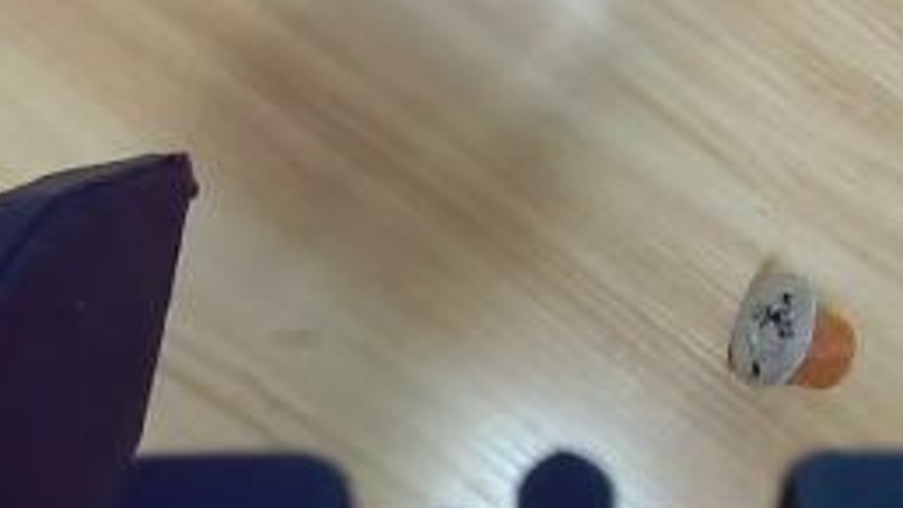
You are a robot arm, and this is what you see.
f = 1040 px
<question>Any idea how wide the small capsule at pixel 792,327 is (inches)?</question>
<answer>Around 1.5 inches, I'd say.</answer>
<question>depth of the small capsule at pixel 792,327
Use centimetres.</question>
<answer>32.2 centimetres, roughly.</answer>
